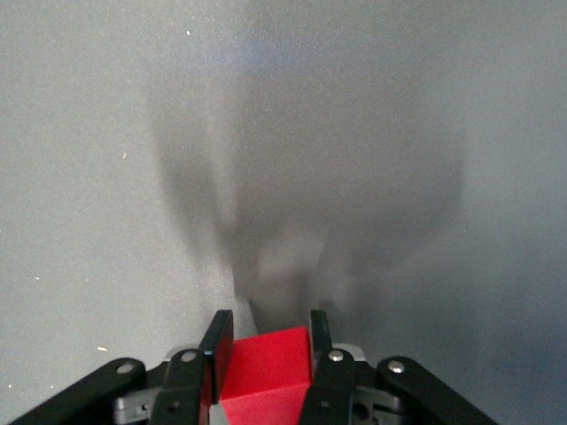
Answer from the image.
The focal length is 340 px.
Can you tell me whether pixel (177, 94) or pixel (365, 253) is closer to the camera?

Pixel (177, 94) is closer to the camera.

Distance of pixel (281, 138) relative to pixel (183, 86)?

roughly 4.7 cm

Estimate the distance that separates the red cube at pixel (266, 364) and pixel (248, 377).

That's roughly 0.9 cm.

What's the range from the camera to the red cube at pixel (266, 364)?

13.9 cm.

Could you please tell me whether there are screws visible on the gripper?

Yes, there are.

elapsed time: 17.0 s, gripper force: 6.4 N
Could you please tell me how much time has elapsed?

17.0 s

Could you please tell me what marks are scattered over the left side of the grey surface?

Tiny pale specks

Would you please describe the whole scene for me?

A black gripper reaches in from the bottom edge with a red block between its fingers. Behind it is a plain grey surface with soft shadows and a few small pale specks. Nothing else stands out in view.

